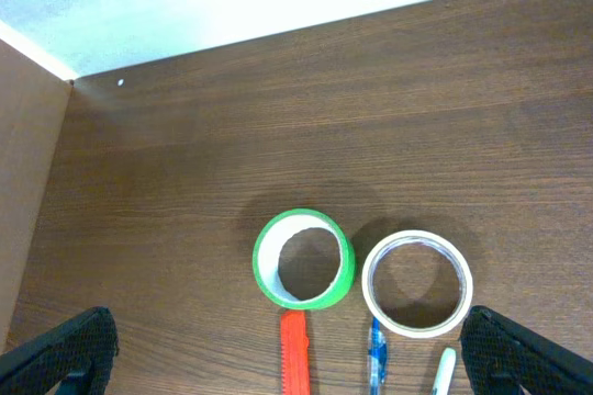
Should a stitched panorama frame go on the left or right edge to reveal more space on the side of the gripper opposite the white tape roll at (403, 237)? -> left
Would light from a torch held at the green tape roll at (298, 219) have to travel left or right across the picture to reach the white tape roll at (403, 237)? -> right
